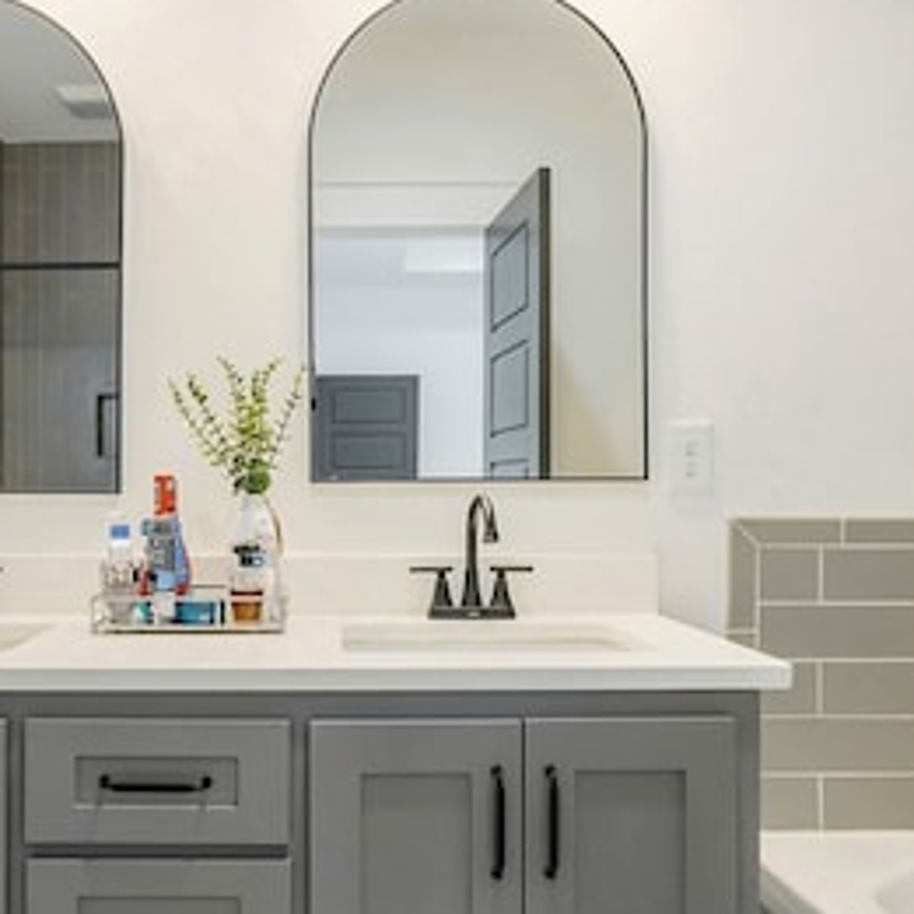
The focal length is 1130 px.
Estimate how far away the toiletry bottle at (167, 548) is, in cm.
181.0
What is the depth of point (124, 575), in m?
1.795
